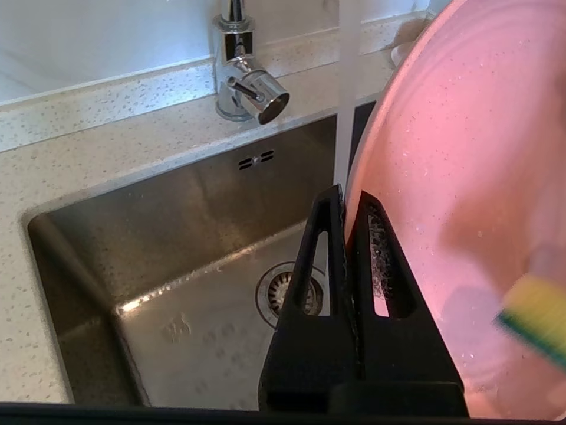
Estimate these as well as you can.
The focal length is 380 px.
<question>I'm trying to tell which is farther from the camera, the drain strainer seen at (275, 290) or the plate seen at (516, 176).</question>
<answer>The more distant is the drain strainer.</answer>
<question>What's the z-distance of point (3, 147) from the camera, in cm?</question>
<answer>About 41 cm.</answer>
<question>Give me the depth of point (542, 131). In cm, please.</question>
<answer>Looks like 17 cm.</answer>
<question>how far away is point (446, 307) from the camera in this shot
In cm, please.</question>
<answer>It's roughly 17 cm from the lens.</answer>
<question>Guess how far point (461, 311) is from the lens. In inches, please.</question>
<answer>It's about 7 in away.</answer>
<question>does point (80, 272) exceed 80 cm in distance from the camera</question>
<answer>No</answer>
